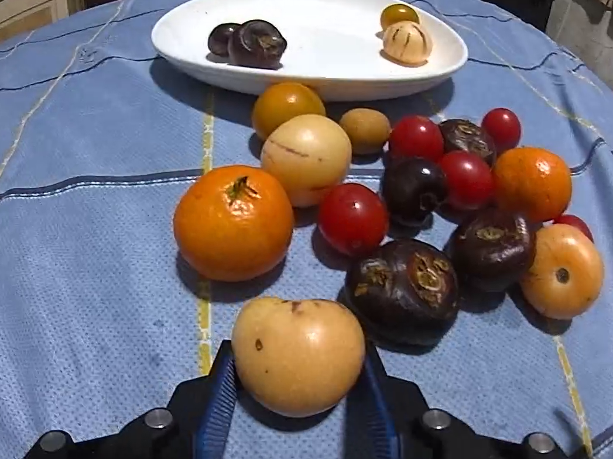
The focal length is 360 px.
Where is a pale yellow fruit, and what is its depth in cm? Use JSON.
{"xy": [300, 354], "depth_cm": 9.4}
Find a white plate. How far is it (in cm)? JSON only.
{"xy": [329, 27], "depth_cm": 29.2}
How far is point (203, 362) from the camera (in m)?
0.127
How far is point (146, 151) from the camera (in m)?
0.188
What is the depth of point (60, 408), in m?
0.109
